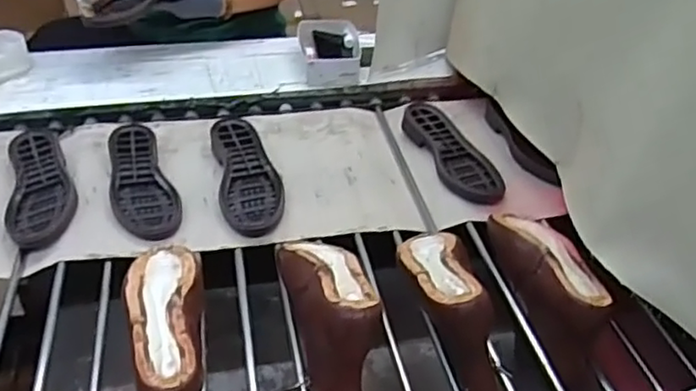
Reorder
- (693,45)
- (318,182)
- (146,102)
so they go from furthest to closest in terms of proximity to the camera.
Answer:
(146,102) → (318,182) → (693,45)

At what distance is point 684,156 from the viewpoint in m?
0.669

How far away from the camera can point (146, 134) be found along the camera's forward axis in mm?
1072

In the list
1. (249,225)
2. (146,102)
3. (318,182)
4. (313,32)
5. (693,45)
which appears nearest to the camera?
(693,45)

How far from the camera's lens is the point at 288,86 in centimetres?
121.6

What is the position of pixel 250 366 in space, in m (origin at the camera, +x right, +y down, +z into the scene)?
(-0.114, 0.199, 0.748)

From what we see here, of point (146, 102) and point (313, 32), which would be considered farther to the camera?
point (313, 32)

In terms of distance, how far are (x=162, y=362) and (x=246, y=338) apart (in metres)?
0.148

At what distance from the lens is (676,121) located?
2.207 feet

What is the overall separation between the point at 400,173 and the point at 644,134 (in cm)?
42.6

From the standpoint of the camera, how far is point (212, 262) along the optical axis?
2.896 feet

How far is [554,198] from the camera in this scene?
3.158 ft

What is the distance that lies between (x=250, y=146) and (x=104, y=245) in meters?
0.283

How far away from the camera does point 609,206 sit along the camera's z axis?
75.2cm

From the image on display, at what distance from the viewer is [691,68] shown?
651 mm

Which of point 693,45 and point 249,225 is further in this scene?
point 249,225

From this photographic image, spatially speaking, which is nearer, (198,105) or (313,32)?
(198,105)

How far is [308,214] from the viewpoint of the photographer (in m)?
0.955

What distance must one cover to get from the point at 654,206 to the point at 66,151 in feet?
2.942

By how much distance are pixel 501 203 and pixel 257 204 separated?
0.376m

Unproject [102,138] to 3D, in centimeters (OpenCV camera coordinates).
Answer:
(-42.4, -9.9, 110.9)

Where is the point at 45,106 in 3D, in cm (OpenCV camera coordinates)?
(-54.1, -16.0, 115.1)

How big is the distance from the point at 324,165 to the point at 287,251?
285mm
